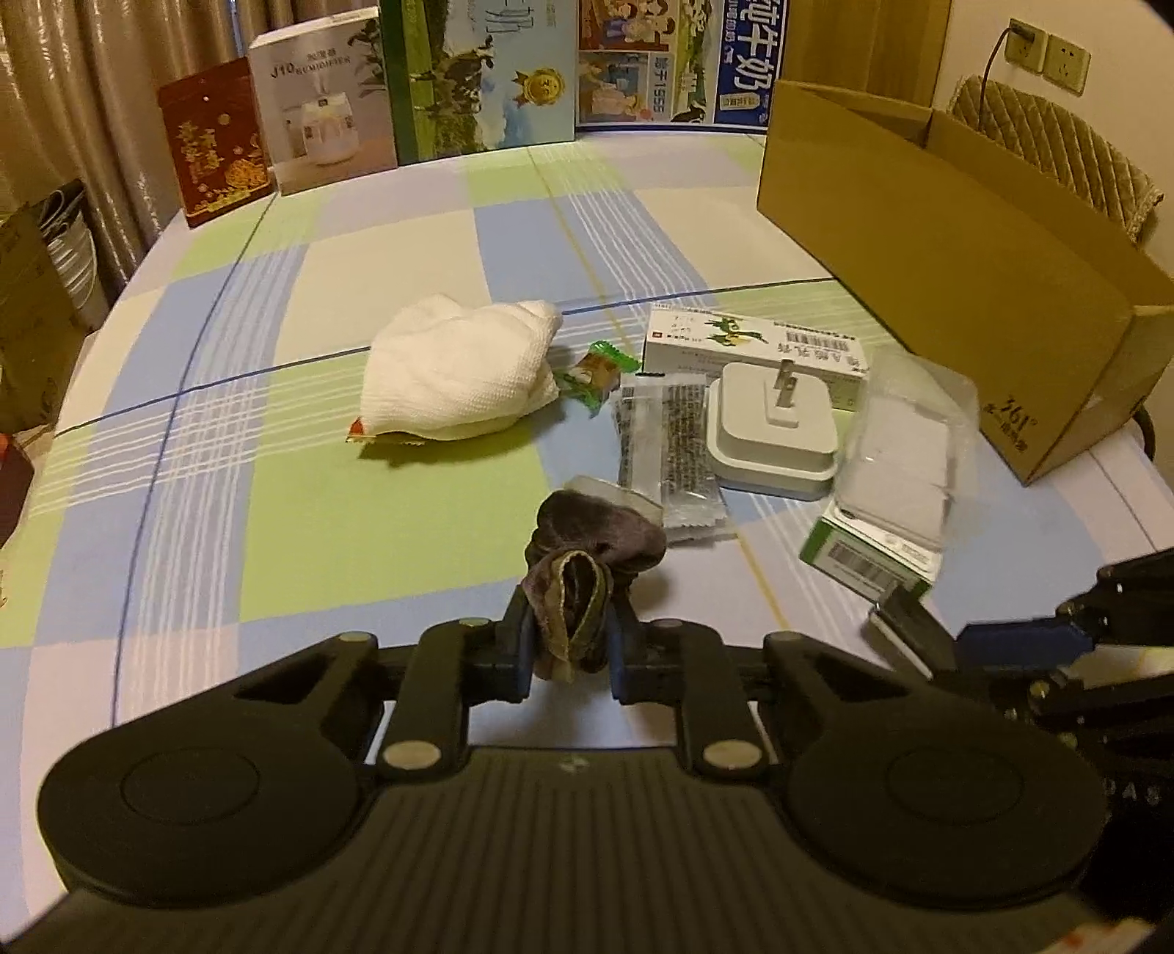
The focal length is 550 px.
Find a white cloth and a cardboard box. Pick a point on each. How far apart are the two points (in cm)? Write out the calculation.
White cloth: at (450, 372), depth ≈ 23.5 cm
Cardboard box: at (988, 269), depth ≈ 22.8 cm
Gap in the image plane ≈ 29.6 cm
Depth gap = 23.5 − 22.8 = 0.7 cm
Distance = √(gap in the image plane² + depth gap²) = √(29.6² + 0.7²) = 29.6 cm
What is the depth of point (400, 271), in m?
0.37
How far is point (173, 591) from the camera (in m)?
0.20
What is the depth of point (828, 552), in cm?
20.6
